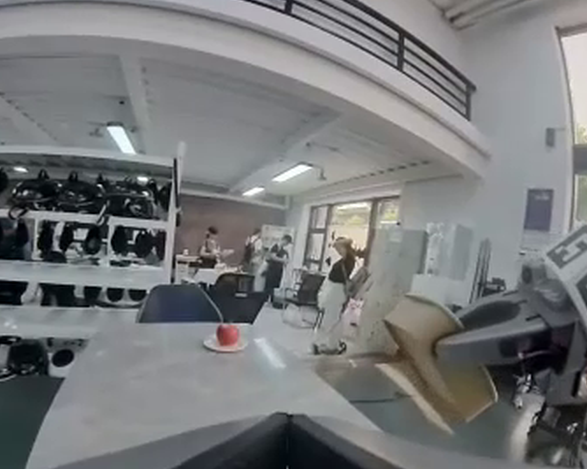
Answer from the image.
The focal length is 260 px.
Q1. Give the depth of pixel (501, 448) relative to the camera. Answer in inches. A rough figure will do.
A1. 47 inches

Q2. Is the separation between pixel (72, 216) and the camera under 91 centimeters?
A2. No

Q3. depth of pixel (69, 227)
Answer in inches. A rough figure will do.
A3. 75 inches

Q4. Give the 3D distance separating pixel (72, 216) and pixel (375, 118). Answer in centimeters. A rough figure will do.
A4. 252 centimeters

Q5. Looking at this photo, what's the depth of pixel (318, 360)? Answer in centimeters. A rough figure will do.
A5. 273 centimeters

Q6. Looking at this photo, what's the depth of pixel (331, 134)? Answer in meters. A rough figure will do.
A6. 3.49 meters

